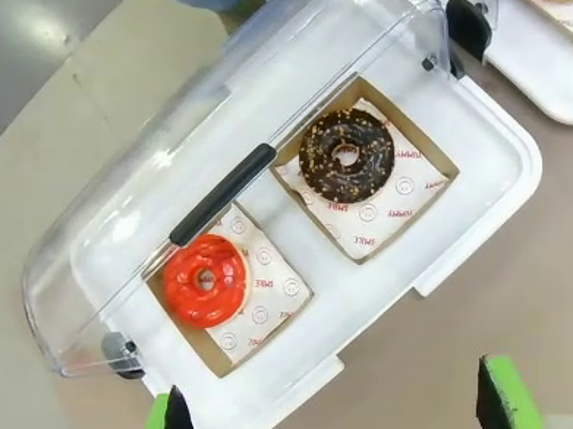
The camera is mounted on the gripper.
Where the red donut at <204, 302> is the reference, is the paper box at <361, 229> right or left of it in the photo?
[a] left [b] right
[b]
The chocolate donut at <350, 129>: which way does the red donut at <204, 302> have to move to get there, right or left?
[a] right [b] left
[a]
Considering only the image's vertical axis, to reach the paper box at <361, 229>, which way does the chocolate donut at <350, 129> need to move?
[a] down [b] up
[a]
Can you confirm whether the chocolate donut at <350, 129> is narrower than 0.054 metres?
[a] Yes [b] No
[b]
